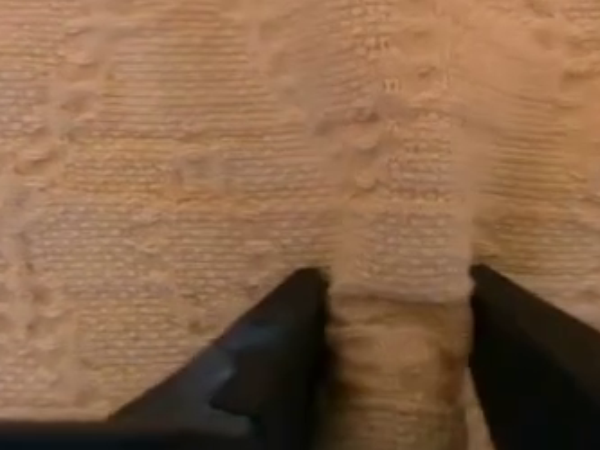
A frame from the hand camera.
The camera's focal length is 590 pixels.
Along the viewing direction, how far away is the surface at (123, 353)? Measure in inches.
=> Approximately 4.1 inches
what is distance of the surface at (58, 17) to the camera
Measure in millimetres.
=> Approximately 96 millimetres
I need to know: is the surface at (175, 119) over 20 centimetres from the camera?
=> No
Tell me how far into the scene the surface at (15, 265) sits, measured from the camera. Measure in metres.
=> Approximately 0.101 metres
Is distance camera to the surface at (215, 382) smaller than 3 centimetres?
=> No
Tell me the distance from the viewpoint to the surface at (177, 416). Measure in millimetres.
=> Approximately 59 millimetres
